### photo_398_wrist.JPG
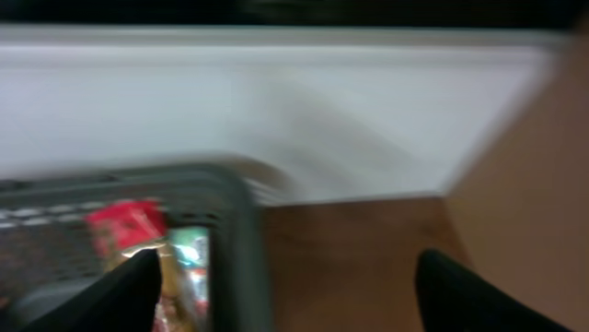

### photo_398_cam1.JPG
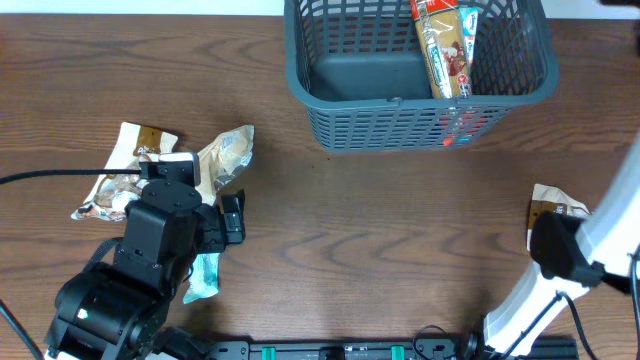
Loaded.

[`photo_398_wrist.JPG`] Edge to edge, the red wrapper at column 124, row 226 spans 0.058 m.
